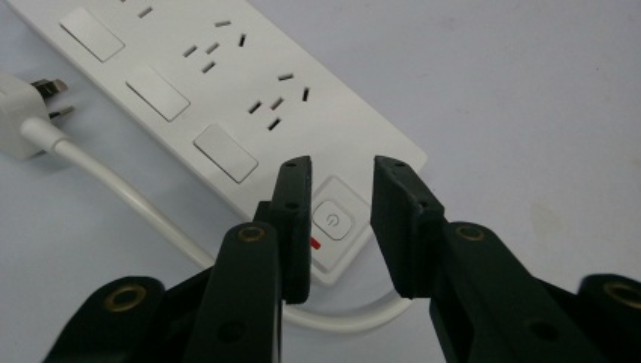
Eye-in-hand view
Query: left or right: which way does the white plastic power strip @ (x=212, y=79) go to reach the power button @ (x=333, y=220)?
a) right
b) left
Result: a) right
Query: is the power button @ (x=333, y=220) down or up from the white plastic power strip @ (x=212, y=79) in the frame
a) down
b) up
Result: a) down
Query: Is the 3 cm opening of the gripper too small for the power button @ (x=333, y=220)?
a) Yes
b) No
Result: b) No
